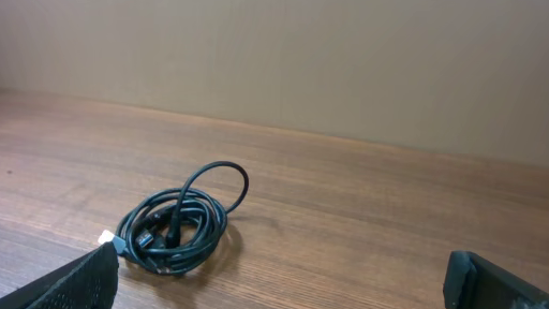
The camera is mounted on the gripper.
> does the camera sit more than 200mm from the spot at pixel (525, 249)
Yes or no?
yes
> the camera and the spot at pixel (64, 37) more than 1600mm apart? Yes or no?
no
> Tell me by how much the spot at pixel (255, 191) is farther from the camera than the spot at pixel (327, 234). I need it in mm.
about 75mm
